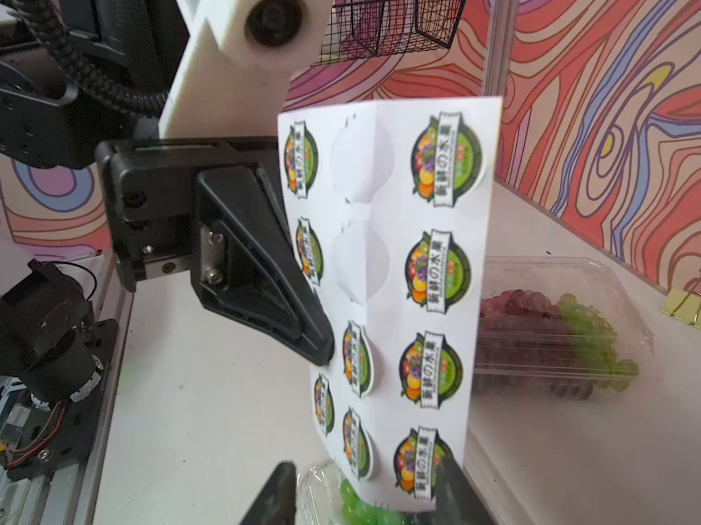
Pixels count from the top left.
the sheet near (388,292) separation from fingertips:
47 mm.
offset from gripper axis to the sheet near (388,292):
5 mm right; 31 mm up.
